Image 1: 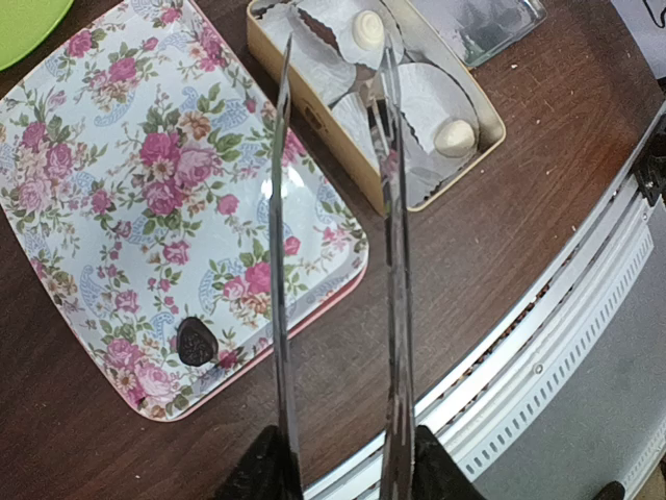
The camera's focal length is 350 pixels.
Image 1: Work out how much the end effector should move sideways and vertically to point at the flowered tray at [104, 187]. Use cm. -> Left 17.7 centimetres, up 4.7 centimetres.
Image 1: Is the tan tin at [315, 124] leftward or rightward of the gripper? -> Left.
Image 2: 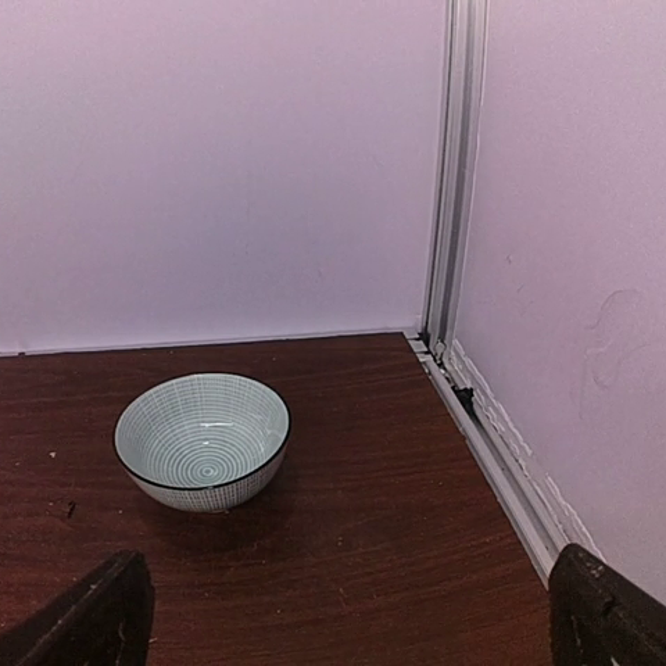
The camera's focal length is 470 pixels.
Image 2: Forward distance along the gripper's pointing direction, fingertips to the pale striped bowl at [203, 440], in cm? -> Approx. 18.8 centimetres.
